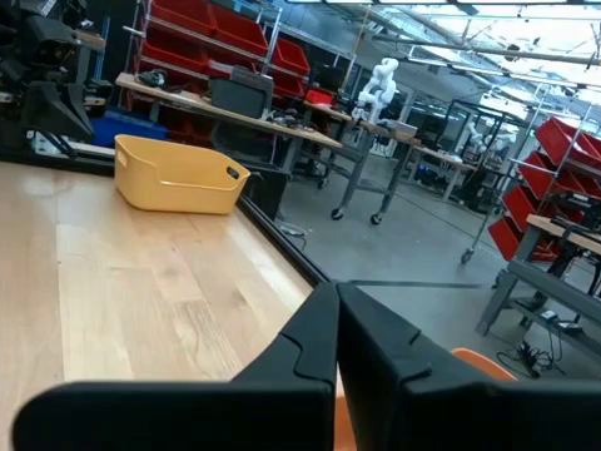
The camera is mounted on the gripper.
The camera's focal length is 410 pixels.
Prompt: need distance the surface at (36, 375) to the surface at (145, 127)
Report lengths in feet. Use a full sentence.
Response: The real-world distance between the surface at (36, 375) and the surface at (145, 127) is approximately 8.8 ft.

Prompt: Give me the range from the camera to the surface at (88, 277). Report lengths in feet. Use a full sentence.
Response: From the viewpoint of this photo, the surface at (88, 277) is 1.3 ft away.

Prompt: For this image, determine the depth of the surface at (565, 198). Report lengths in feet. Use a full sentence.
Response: The surface at (565, 198) appears at a camera distance of 9.2 ft.

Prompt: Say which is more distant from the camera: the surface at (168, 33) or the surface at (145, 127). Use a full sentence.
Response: Of the surface at (168, 33) and the surface at (145, 127), the one farther from the camera is the surface at (168, 33).

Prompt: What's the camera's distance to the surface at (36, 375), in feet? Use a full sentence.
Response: The surface at (36, 375) has a depth from the camera of 0.9 ft.

